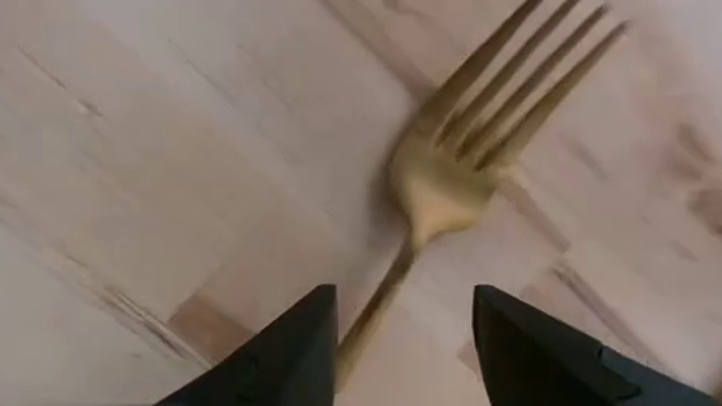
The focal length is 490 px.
Calculate the distance from the spot at pixel (242,148) to the satin gold metal fork at pixel (470,144). Round it. Tell me briefly.
Roughly 2 in in a straight line.
Work out how far the satin gold metal fork at pixel (470,144) is from the camera's viewpoint. Round it. Tell me briefly.
Estimated at 5 in.
what is distance of the spot at pixel (683,136) to the camera
Round it. Tell me briefly.
Roughly 5 in from the viewpoint.
